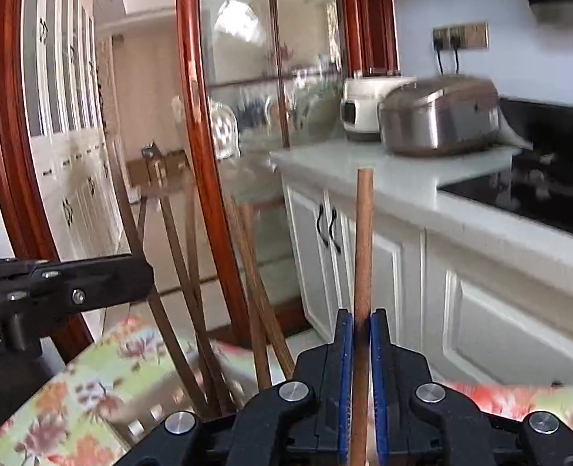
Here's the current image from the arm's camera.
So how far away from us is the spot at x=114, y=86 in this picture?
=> About 482.5 cm from the camera.
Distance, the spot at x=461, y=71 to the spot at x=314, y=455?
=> It comes to 128.2 cm.
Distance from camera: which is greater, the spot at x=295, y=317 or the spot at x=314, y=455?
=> The spot at x=295, y=317 is further away.
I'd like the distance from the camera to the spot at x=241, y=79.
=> Close to 131.3 cm.
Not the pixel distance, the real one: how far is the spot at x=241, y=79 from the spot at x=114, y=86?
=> About 462.1 cm, straight-line.
